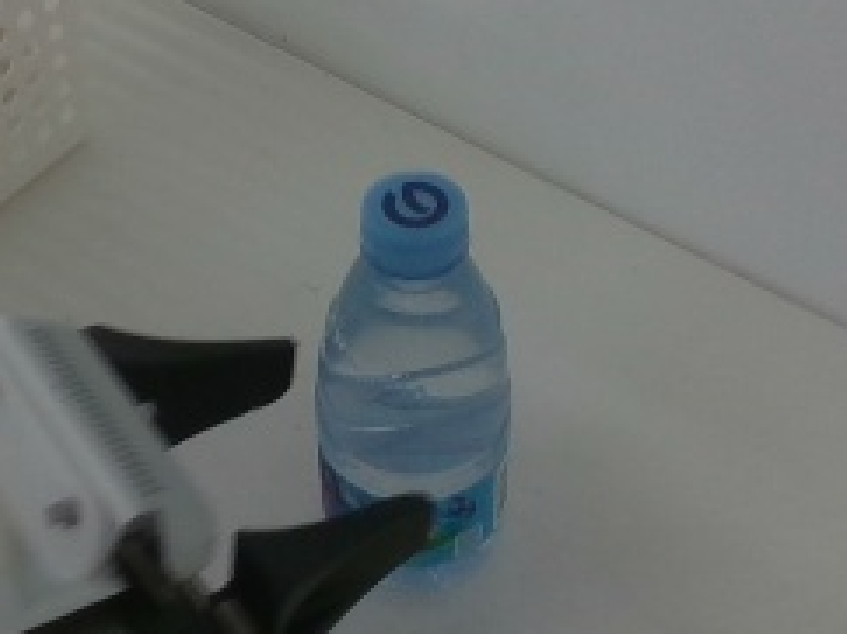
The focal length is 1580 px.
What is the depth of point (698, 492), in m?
0.59
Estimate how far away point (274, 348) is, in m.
0.51
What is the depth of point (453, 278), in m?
0.45
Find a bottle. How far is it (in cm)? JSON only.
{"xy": [418, 380], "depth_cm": 46.9}
